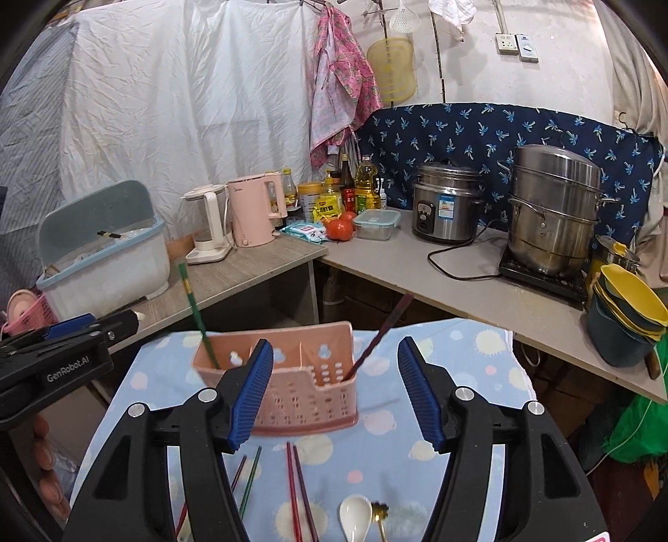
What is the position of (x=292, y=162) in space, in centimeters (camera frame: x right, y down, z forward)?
(-18.8, -51.5, 103.8)

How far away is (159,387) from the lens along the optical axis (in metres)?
0.375

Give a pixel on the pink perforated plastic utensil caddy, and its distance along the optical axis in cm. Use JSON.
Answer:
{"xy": [292, 375], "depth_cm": 24.8}

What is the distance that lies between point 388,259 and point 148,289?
675 mm

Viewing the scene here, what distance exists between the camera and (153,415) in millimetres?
62

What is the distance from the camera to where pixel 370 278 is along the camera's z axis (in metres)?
0.677

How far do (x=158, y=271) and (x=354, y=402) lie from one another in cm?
56.2

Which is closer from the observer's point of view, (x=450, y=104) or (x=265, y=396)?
(x=265, y=396)

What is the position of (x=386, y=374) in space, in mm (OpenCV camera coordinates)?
(81, 152, 396)

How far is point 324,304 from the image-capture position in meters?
0.994

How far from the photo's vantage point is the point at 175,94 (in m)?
0.563

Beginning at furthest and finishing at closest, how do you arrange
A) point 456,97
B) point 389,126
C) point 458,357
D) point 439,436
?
point 389,126 > point 456,97 > point 458,357 > point 439,436

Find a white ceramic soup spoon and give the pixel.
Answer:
(355,517)

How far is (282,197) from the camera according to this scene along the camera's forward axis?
798mm

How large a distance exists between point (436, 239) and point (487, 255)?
0.599ft

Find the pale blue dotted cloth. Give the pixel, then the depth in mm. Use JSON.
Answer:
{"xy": [473, 365], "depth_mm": 374}

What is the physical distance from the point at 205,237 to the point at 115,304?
14.85 inches

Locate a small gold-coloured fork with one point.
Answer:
(380, 517)

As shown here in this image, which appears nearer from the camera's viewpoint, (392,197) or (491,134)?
(491,134)

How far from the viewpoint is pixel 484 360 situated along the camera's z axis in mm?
376

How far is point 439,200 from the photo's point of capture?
0.750 metres
